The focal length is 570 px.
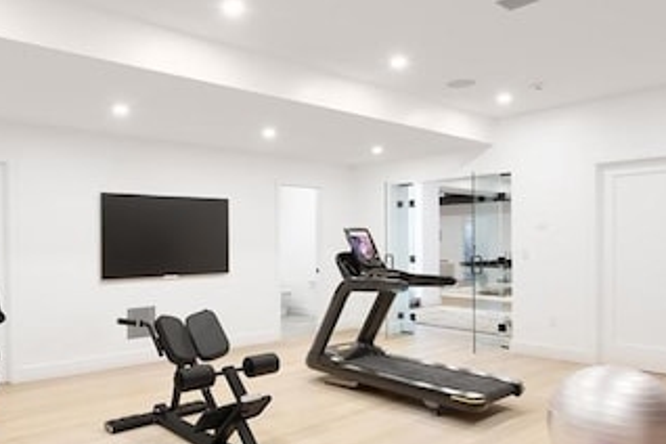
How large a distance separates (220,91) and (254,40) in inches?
18.3

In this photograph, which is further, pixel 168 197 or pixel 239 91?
pixel 168 197

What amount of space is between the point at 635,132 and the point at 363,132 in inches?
108

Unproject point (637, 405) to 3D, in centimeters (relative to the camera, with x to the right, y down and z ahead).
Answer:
(148, 91, 292)

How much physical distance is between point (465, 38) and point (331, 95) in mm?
1289

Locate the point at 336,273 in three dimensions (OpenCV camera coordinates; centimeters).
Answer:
(-1, 79, 857)

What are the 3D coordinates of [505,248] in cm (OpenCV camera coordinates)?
(209, 35, 732)

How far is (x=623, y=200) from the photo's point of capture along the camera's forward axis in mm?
6346

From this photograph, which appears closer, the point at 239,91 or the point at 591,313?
the point at 239,91

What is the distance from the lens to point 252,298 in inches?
289

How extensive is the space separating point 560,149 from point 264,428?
15.3ft

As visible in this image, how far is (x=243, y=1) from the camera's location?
12.0 ft

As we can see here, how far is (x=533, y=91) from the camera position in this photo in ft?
20.0

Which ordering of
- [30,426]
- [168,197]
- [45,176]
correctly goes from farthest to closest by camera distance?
[168,197] → [45,176] → [30,426]

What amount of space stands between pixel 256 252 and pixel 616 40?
4552 millimetres

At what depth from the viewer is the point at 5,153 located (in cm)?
521

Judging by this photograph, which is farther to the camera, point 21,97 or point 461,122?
point 461,122

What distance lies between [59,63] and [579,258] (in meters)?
5.52

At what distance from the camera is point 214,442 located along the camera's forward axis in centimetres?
341

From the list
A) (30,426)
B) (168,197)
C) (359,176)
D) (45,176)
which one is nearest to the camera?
(30,426)

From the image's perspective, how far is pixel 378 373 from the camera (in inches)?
193

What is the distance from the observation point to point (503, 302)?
7.45 m

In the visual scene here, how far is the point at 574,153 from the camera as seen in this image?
662cm
